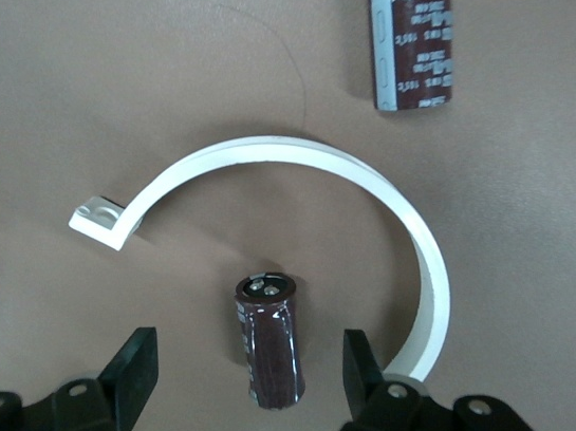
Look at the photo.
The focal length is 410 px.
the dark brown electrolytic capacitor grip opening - 2.5 centimeters
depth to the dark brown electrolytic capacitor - 18.8 centimeters
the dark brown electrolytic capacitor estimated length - 6.6 centimeters
